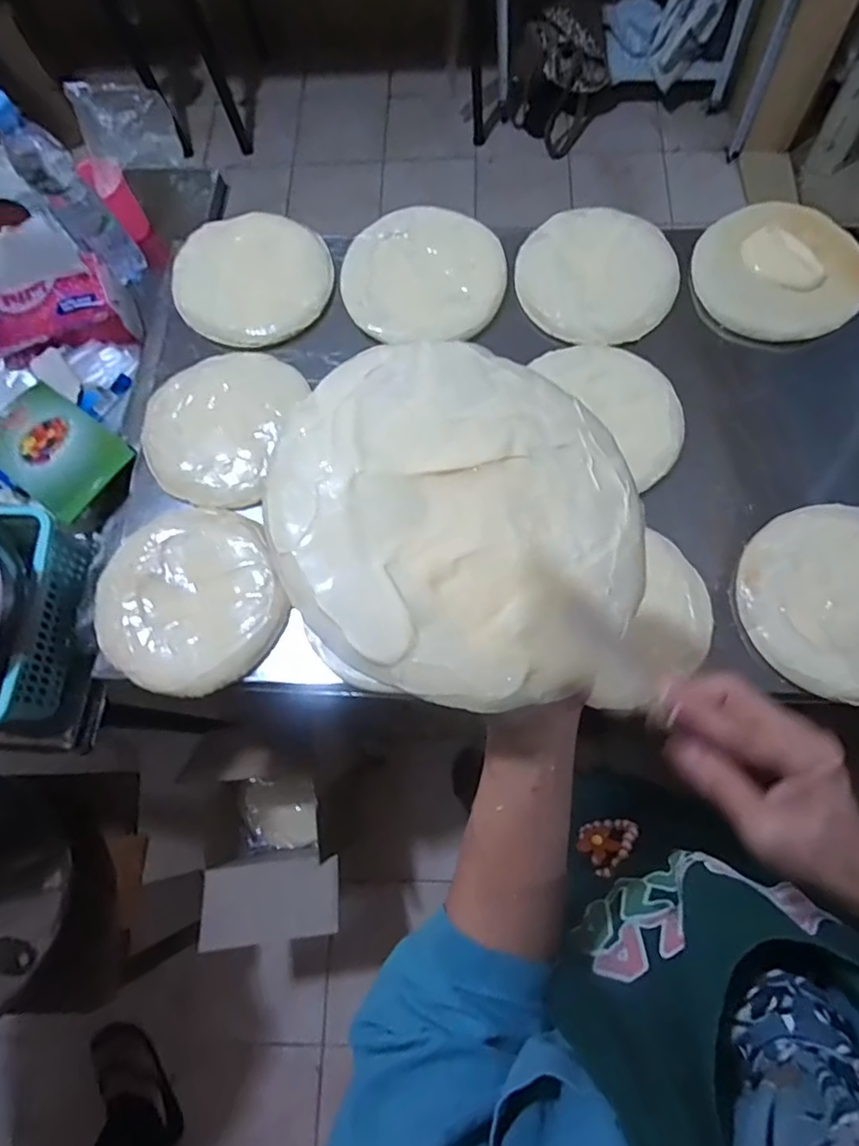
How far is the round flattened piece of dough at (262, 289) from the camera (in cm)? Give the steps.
Endpoints: (170, 282), (334, 282)
Real size ≈ 21.3 cm
Size in pixels = 334 − 170 = 164 px
Focal length ≈ 570 px
Distance = focal length × real size / size in pixels = 570 × 21.3 / 164 = 74.0 cm
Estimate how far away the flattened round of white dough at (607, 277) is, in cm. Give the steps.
Endpoints: (513, 277), (680, 277)
Real size ≈ 20.9 cm
Size in pixels = 680 − 513 = 167 px
Distance = focal length × real size / size in pixels = 570 × 20.9 / 167 = 71.3 cm
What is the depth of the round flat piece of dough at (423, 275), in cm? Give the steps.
Endpoints: (339, 276), (507, 276)
Real size ≈ 21.4 cm
Size in pixels = 507 − 339 = 168 px
Distance = focal length × real size / size in pixels = 570 × 21.4 / 168 = 72.6 cm
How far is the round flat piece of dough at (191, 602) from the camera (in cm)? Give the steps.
Endpoints: (94, 602), (290, 603)
Real size ≈ 20.7 cm
Size in pixels = √((290 − 94)² + (603 − 602)²) = 196 px
Distance = focal length × real size / size in pixels = 570 × 20.7 / 196 = 60.2 cm
